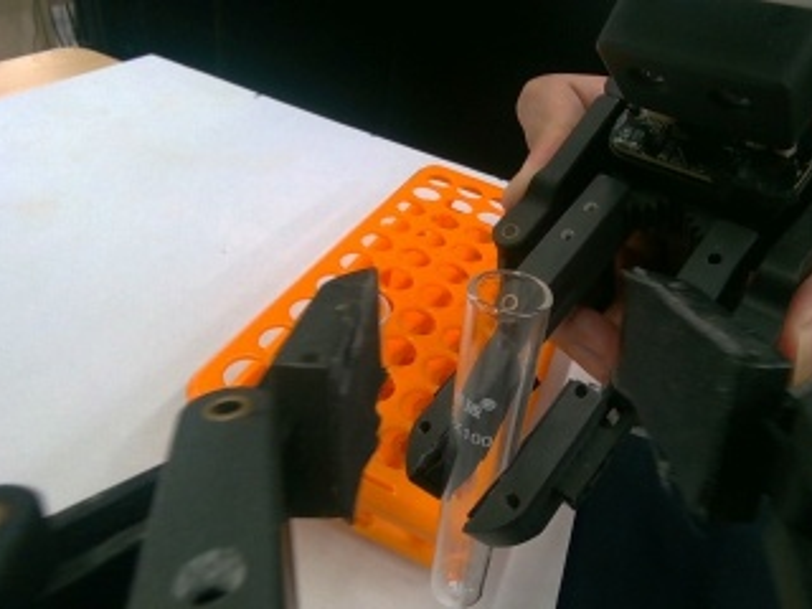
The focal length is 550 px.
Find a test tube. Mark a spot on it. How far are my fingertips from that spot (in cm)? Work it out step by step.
Where the fingertips would meet: at (496, 335), depth: about 11.2 cm
Test tube: at (508, 298), depth: about 9.8 cm
Forward = object depth - fingertip depth = 9.8 - 11.2 = -1.4 cm
Right of the fingertips: about 0.1 cm
Down from the fingertips: about -0.8 cm
Straight-line distance = sqrt(forward^2 + right^2 + down^2) = sqrt((-1.4)^2 + 0.1^2 + (-0.8)^2) = 1.6 cm
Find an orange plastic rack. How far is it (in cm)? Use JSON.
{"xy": [422, 237], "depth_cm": 32.2}
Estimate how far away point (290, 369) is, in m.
0.07
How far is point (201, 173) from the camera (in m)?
0.40
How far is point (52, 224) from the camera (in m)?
0.33
